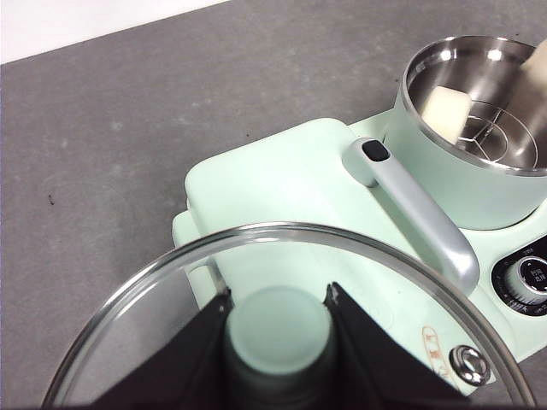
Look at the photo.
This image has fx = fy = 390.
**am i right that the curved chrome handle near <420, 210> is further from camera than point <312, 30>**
No

